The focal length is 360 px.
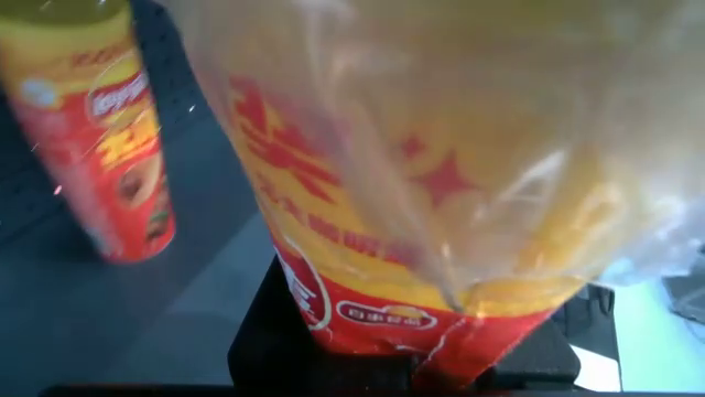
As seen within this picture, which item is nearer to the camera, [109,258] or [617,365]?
[109,258]

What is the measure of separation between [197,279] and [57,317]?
10.1 centimetres

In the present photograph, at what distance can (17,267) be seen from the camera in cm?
29.7

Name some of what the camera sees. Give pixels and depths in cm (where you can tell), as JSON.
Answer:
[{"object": "shelf can", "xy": [106, 143], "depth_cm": 23.3}, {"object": "held can", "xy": [441, 188]}]

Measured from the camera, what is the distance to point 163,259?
0.330 meters

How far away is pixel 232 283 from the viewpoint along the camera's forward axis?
1.078ft

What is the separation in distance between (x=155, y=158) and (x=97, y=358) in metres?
0.152

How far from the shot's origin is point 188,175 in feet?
1.331

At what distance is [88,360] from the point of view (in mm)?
263

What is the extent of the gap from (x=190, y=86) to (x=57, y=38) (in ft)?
0.903

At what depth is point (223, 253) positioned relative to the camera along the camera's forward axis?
348mm

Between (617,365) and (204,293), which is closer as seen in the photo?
(204,293)

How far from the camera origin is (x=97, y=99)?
211 mm

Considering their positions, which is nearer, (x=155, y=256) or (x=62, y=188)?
(x=62, y=188)

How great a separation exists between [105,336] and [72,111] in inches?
6.70

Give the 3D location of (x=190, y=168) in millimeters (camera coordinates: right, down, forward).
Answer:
(-184, -43, 414)

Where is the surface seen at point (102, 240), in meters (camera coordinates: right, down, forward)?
(-0.198, 0.028, 0.288)

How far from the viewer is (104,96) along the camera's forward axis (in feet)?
0.696
